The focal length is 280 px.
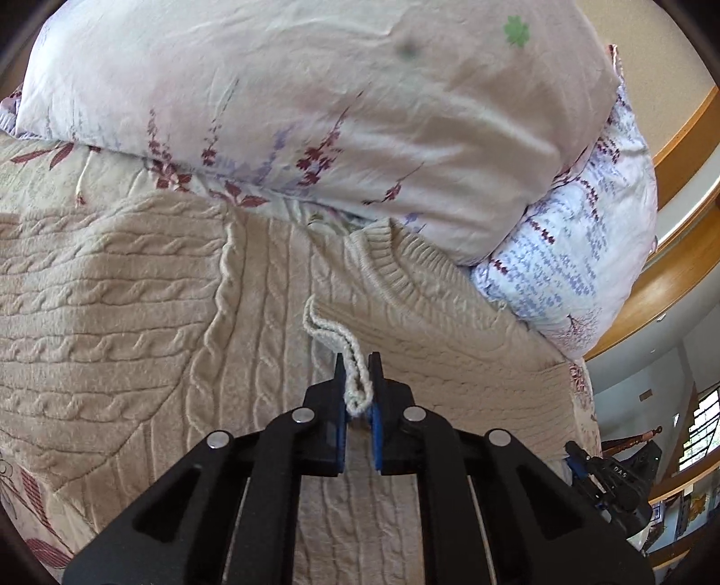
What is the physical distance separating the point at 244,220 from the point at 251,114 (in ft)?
0.205

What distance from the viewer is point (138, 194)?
12.0 centimetres

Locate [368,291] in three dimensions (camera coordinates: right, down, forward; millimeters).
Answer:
(7, -2, 189)

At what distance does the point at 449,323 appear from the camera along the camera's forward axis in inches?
8.83

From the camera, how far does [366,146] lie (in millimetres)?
142

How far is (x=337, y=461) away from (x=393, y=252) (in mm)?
177

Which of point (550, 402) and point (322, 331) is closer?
point (322, 331)

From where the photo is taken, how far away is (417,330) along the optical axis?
197mm

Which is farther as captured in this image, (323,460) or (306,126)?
(306,126)

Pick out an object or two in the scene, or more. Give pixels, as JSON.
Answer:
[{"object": "beige cable-knit sweater", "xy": [134, 324]}]

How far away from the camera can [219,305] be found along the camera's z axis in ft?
0.389

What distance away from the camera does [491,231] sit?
0.234m

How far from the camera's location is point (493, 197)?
20.1 cm

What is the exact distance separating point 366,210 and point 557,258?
235 millimetres

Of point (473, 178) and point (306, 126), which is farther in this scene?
point (473, 178)

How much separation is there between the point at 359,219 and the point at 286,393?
150mm

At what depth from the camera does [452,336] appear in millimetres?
216

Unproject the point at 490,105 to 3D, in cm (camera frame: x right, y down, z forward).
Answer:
(8.1, -11.7, 12.7)
